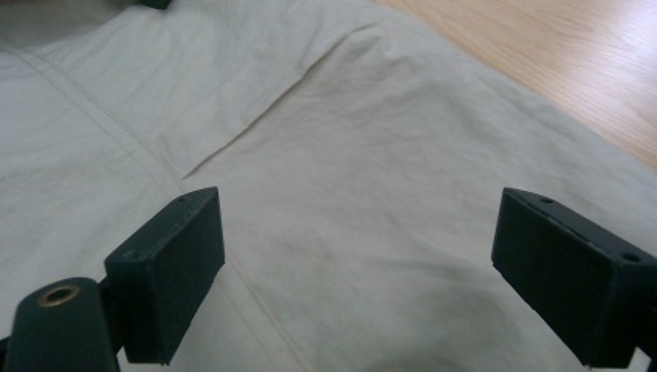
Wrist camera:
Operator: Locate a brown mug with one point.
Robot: not in the image
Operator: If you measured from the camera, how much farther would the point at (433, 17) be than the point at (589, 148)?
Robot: 2.0 in
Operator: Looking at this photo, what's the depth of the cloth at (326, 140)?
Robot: 6.5 in
